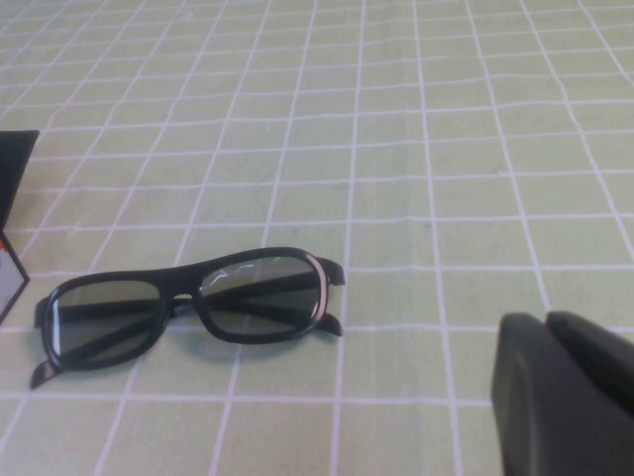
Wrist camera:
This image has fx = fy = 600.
Please report the distance between the lens and the point at [375, 159]. In centimeters, please. Digits only. 41.8
How far off is the point at [375, 159] from the point at [108, 449] in centimeters? Digits only. 25.1
What's the depth to the point at [108, 449] in centimeters? Digits only. 27.1
Please give distance of the point at [607, 410] from the point at [137, 430]. In centimeters, please. Digits only. 23.8
depth from camera for the point at [137, 430]
In centimeters, please. Digits only. 27.7
Is it the case that the point at [607, 410] is closer to the camera than the point at [612, 310]? Yes.
At what distance from the camera does the point at [323, 370] appear in centimeters? Digits only. 28.9
Need depth of the point at [90, 23] from the camera. In centimeters, please. Digits only. 68.3
